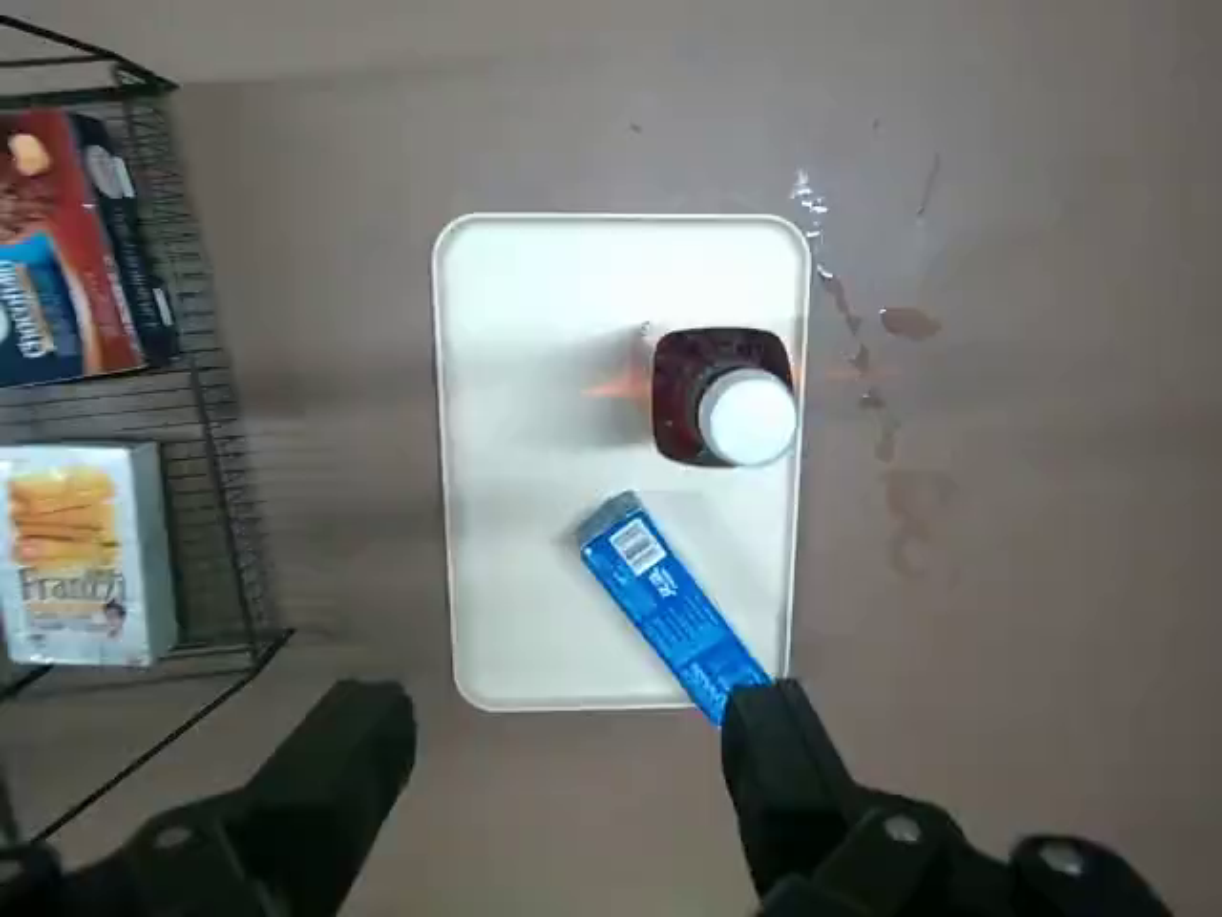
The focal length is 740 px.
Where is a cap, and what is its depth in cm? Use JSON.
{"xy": [745, 411], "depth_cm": 30.2}
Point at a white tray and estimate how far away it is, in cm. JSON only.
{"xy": [545, 297], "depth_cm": 52.6}
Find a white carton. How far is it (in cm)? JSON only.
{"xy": [86, 577], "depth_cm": 50.2}
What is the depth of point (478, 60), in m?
0.490
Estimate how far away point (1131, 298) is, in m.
0.548
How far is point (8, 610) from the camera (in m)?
0.505
